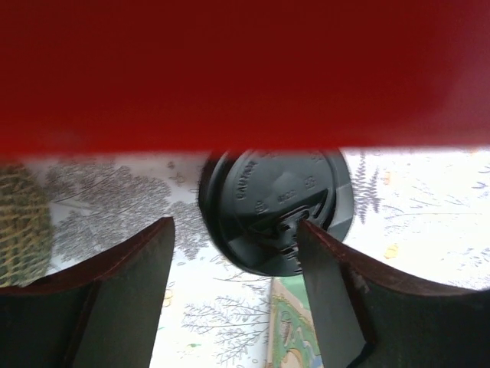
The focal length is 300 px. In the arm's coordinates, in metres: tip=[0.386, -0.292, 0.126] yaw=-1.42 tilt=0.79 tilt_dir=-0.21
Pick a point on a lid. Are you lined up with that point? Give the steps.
Lid: at (256, 195)
Where the gripper would land if lowered vertically: (236, 223)
Offset right in the picture ≈ 0.010 m
Offset up in the picture ≈ 0.014 m
Picture right, in the arm's axes = (cos(yaw), sin(yaw)) = (cos(-1.42), sin(-1.42)) = (0.150, -0.989)
Picture up, in the arm's axes = (-sin(yaw), cos(yaw)) = (0.989, 0.150)
Move = offset right · picture right + offset up · picture up = 0.010 · (0.150, -0.989) + 0.014 · (0.989, 0.150) = (0.015, -0.008) m
Target = tip + move = (0.386, -0.292) + (0.015, -0.008) = (0.401, -0.300) m
Length of the move = √(0.015² + (-0.008)²) = 0.017 m
Lined up (within 0.02 m)? 0.017 < 0.02, so yes
